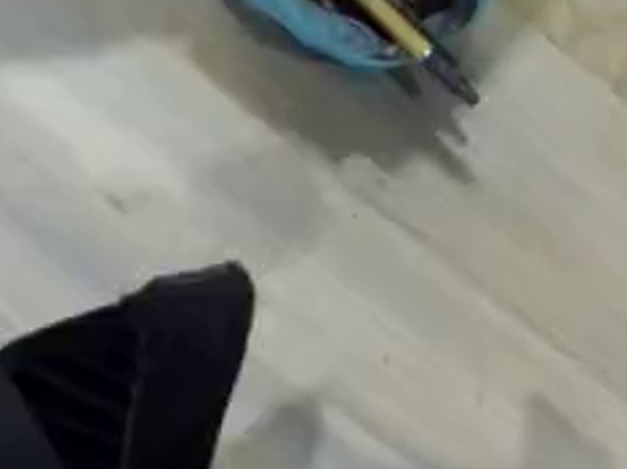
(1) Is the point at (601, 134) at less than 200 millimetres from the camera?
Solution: No
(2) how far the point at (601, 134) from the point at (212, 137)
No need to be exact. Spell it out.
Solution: Two hundred seven millimetres
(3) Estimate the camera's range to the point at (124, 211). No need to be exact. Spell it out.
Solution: Four hundred ninety-four millimetres
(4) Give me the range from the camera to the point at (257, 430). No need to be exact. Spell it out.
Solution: Four hundred eighty millimetres
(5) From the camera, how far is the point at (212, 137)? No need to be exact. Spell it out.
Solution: Five hundred three millimetres
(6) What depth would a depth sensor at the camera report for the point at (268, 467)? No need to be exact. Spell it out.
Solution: Four hundred seventy-eight millimetres
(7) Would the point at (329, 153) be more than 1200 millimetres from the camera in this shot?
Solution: No
